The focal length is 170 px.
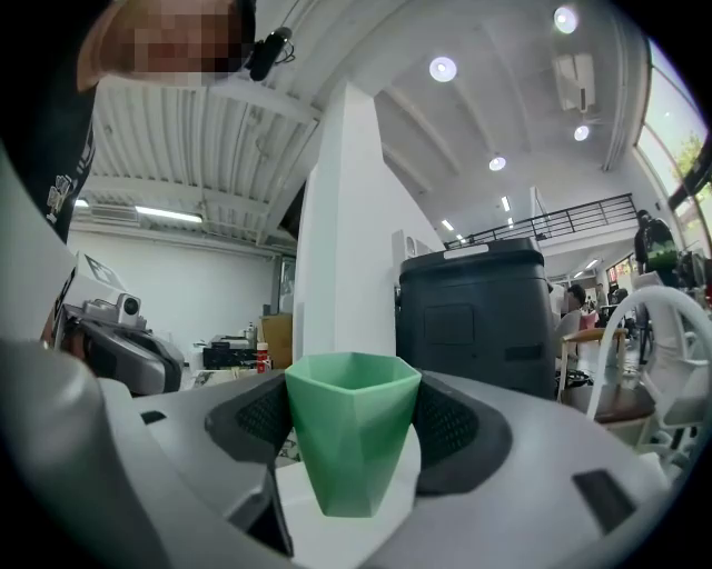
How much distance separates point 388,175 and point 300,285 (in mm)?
2119

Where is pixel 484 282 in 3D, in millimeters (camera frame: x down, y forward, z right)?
(-11, 429, 379)

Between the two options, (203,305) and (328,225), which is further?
(203,305)

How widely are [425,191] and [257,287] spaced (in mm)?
5737

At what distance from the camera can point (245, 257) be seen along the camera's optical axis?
3.508 meters

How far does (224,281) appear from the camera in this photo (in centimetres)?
316.8

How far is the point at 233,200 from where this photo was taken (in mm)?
2060

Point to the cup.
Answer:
(352,456)

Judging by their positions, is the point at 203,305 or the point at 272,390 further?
the point at 203,305

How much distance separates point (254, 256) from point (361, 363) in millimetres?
4357

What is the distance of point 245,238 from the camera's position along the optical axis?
3388 millimetres

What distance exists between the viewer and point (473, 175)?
12.997 feet

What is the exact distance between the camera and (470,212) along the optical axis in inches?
194.11

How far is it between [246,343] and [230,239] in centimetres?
290.0

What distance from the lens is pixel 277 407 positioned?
6.4cm

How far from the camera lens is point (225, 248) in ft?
10.134

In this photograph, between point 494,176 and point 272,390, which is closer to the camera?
point 272,390

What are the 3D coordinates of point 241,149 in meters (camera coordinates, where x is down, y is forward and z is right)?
(-1.555, 1.366, -1.298)
